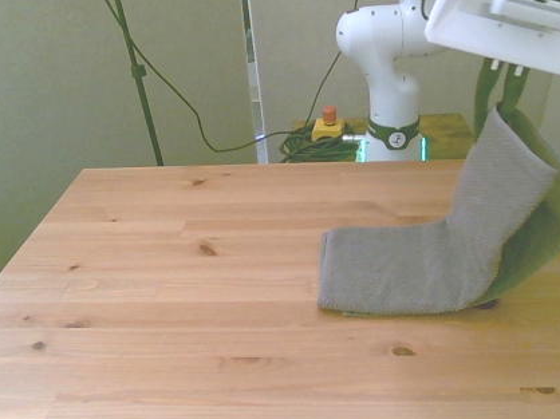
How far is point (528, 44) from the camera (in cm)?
57.4
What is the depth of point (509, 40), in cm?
57.6
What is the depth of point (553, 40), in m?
0.57
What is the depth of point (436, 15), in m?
0.58
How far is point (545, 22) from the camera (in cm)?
56.6
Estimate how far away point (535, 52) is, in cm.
57.5
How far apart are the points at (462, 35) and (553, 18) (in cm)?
9.6
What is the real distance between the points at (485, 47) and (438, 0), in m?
0.07
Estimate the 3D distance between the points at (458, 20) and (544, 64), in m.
0.11
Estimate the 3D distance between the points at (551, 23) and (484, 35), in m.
0.07
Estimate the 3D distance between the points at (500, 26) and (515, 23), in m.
0.01
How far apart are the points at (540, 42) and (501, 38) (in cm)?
4.1
